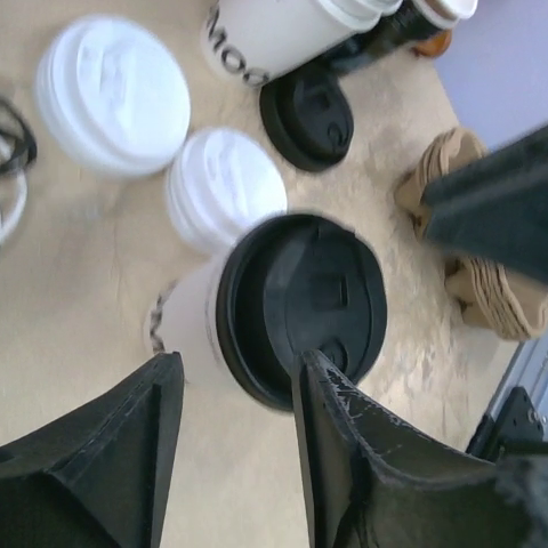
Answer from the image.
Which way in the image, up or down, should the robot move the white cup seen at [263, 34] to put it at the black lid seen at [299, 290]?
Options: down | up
down
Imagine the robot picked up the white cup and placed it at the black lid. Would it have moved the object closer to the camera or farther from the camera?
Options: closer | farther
closer
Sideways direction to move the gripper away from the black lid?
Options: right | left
left
